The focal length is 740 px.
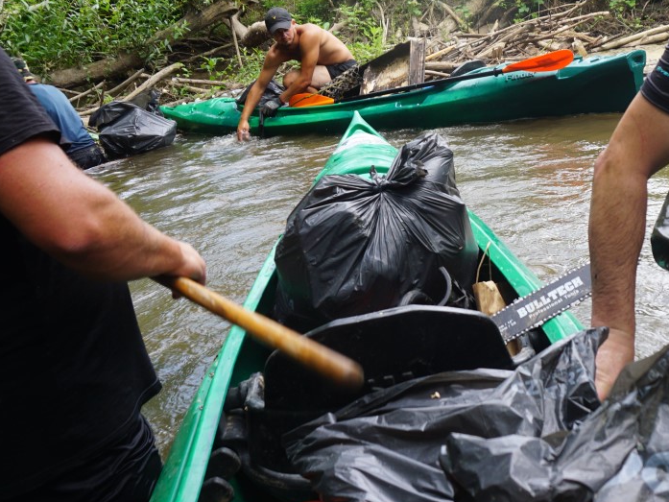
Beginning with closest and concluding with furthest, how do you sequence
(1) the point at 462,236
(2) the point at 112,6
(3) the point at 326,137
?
(1) the point at 462,236
(3) the point at 326,137
(2) the point at 112,6

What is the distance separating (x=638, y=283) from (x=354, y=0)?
1606cm

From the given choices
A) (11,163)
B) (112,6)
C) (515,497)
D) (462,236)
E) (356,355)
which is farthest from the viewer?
(112,6)

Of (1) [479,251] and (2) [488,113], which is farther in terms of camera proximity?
(2) [488,113]

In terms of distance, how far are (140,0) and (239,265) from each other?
38.4 ft

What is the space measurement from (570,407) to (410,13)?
50.9 ft

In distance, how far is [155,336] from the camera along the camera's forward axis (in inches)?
181

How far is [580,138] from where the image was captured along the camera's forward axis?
7125 millimetres

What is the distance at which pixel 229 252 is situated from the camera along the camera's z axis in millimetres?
5765

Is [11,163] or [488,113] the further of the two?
[488,113]

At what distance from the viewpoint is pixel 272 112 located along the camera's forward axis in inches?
385

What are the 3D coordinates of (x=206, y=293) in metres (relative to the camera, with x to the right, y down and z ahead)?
(-0.26, 0.09, 1.70)

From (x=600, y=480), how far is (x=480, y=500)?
0.62 ft

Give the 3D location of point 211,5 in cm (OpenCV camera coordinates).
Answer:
(-260, -540, 1675)

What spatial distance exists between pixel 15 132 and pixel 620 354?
51.9 inches

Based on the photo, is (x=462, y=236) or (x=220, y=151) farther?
(x=220, y=151)

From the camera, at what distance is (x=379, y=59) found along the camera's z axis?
10.4 m

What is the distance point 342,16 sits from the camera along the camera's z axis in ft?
58.2

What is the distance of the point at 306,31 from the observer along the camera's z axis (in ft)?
32.6

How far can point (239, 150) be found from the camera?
979cm

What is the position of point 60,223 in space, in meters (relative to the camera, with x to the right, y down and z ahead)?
(-0.49, -0.06, 1.50)

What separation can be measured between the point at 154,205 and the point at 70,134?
39.3 inches

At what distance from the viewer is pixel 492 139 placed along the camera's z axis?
26.3ft
